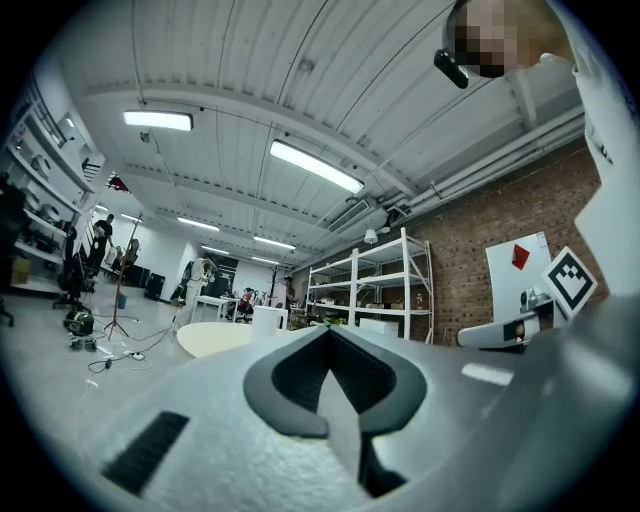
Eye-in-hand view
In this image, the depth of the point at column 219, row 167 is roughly 83 inches.
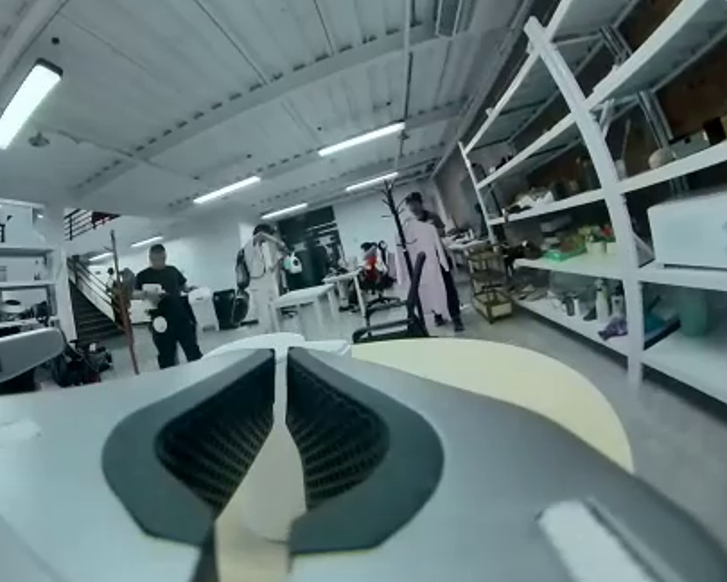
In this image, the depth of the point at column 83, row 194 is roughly 92 inches.
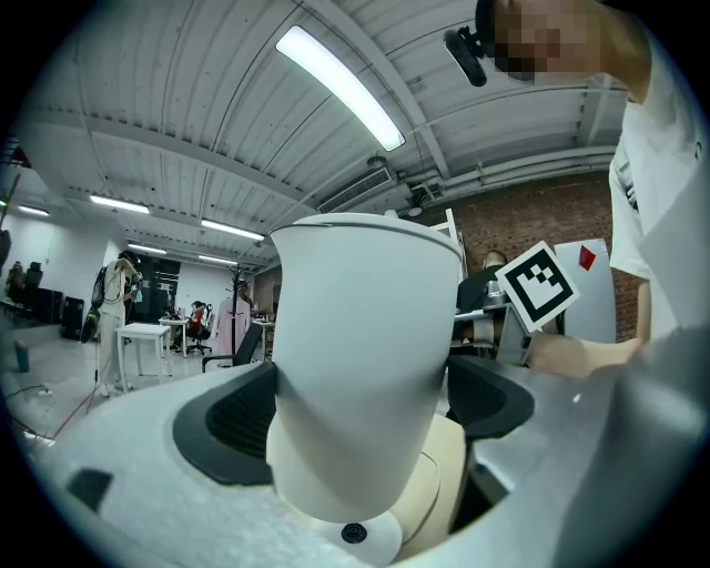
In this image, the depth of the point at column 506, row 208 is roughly 60 inches.
